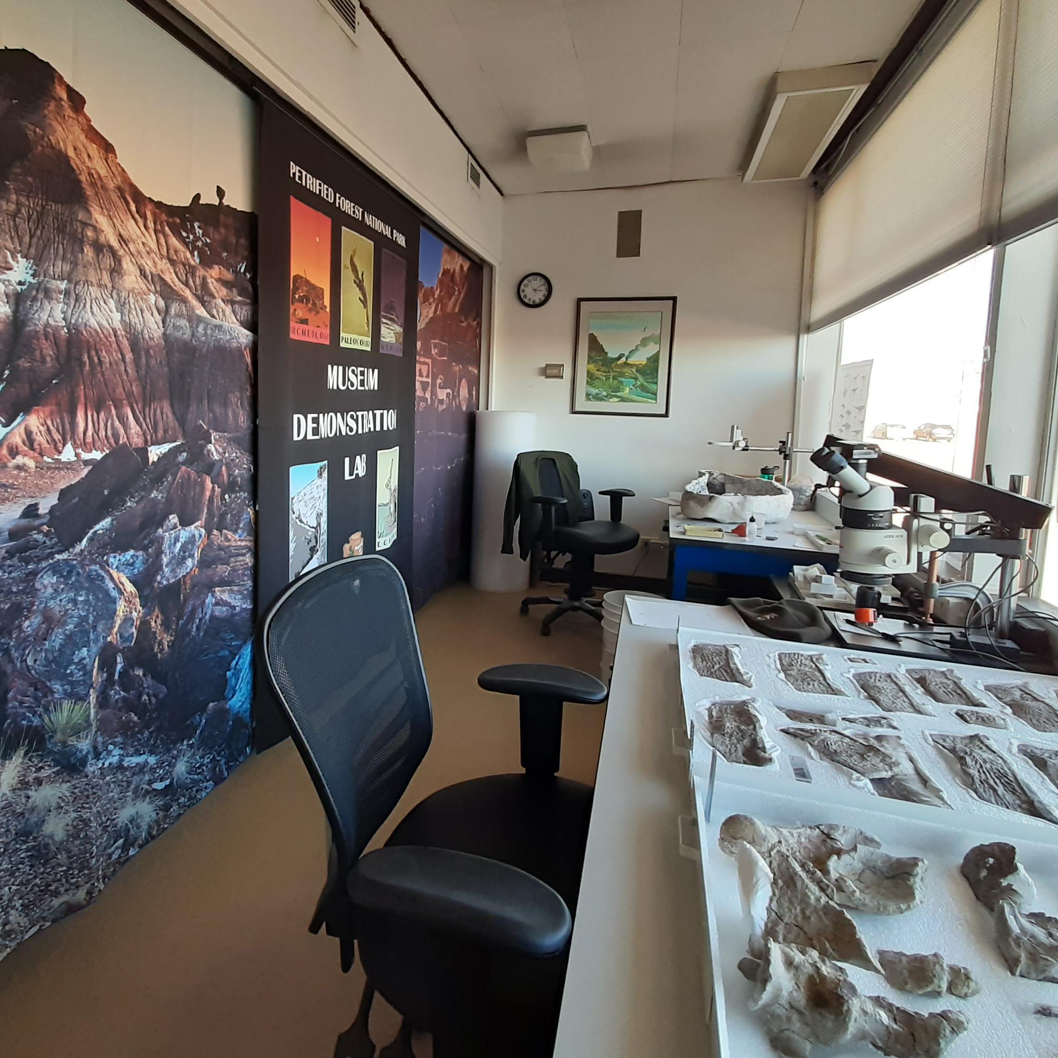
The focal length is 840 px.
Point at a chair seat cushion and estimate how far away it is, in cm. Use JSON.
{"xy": [509, 825], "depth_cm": 197.1}
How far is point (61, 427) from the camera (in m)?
2.300
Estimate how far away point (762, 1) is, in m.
3.468
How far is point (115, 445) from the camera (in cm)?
246.8
